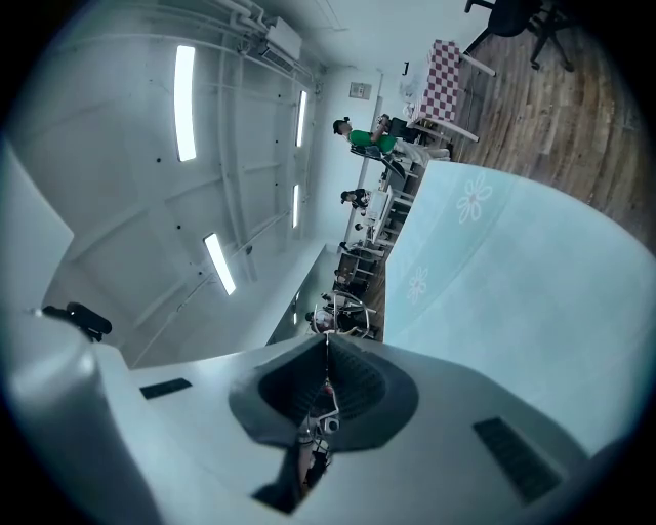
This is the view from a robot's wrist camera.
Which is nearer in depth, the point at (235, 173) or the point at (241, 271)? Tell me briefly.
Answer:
Looks like the point at (235, 173).
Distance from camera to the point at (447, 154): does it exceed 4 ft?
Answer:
yep
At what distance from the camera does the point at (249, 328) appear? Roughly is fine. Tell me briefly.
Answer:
Depth: 10 ft.
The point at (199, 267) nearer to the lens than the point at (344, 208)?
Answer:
yep
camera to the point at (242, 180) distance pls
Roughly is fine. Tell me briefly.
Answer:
About 8 ft from the camera.
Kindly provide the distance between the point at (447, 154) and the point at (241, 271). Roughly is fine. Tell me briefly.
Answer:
About 15 ft apart.
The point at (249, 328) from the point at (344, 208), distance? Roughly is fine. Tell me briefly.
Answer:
Approximately 14 ft.
